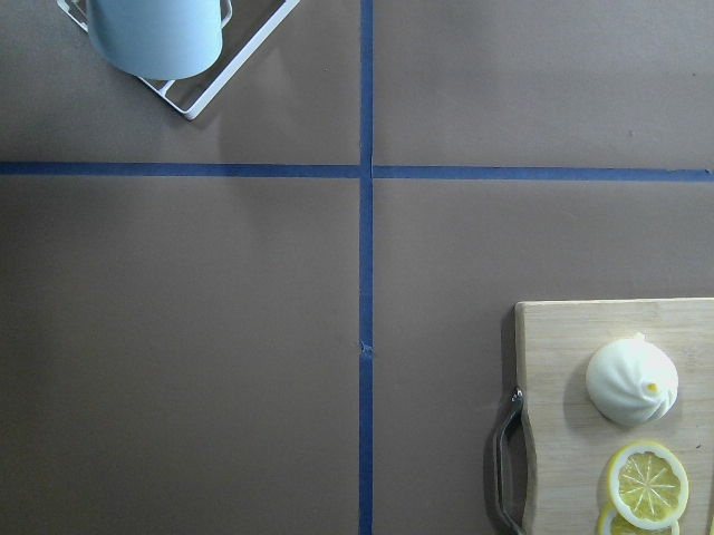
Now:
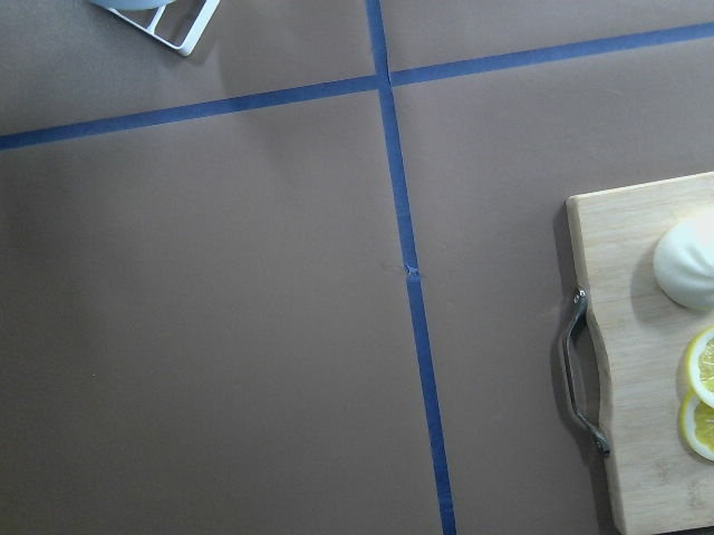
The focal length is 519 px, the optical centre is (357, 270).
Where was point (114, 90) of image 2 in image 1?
[116, 139]
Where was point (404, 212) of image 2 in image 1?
[366, 292]
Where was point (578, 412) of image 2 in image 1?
[503, 509]
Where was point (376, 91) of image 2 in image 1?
[358, 180]
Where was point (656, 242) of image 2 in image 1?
[590, 356]
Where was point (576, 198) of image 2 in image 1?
[523, 305]
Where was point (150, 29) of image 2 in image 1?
[161, 91]
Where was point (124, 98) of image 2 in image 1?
[124, 147]
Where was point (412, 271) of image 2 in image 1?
[366, 349]
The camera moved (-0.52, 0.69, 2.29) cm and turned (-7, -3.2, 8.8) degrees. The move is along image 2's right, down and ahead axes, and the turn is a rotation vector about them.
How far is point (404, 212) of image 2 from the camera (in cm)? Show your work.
Match in image 1: (366, 292)
Lens distortion: small
Corrected for the turn = (366, 292) rotated by (7, 3.2, -8.8) degrees = (393, 225)
Disparity in y = 225 - 212 = 13 px
Pixels from centre = 225 - 270 = -45 px
Depth = (focal length * move down - pixels from centre * move ahead) / disparity = (519 * 0.69 - (-45) * 2.29) / 13 = (358.11 - (-103.05)) / 13 = 461.16 / 13 = 35.5 cm
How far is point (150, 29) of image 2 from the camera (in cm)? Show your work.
Match in image 1: (161, 91)
Lens distortion: small
Corrected for the turn = (161, 91) rotated by (7, 3.2, -8.8) degrees = (155, 53)
Disparity in y = 53 - 29 = 24 px
Pixels from centre = 53 - 270 = -217 px
Depth = (focal length * move down - pixels from centre * move ahead) / disparity = (519 * 0.69 - (-217) * 2.29) / 24 = (358.11 - (-496.93)) / 24 = 855.04 / 24 = 35.6 cm
